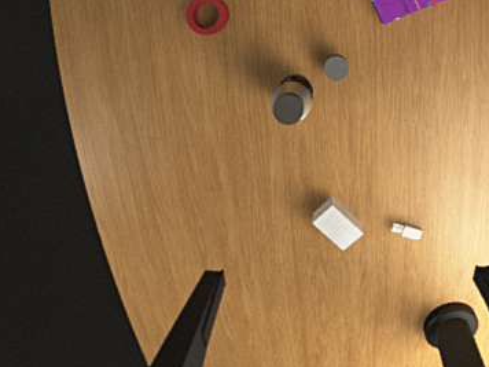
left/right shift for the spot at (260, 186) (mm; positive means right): -82
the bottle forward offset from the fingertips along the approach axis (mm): 272
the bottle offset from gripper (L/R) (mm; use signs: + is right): -34
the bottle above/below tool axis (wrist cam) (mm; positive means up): +9
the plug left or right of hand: right
